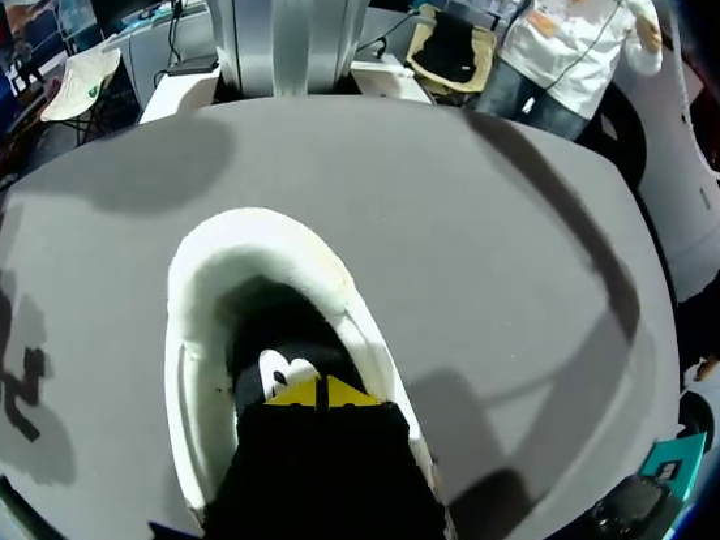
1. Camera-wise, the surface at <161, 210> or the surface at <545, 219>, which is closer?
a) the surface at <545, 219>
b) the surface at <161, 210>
b) the surface at <161, 210>
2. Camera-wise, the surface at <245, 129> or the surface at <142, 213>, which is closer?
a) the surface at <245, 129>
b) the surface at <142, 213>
b) the surface at <142, 213>
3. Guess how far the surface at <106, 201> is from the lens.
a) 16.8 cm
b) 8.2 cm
a) 16.8 cm
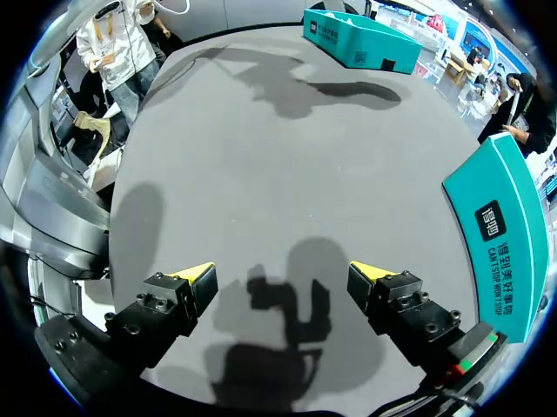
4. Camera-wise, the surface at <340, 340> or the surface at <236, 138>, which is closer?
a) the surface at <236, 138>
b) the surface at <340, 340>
b) the surface at <340, 340>
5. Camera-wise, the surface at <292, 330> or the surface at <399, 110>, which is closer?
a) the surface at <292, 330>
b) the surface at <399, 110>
a) the surface at <292, 330>
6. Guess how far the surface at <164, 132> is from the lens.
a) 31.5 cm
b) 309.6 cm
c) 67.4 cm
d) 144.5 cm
a) 31.5 cm
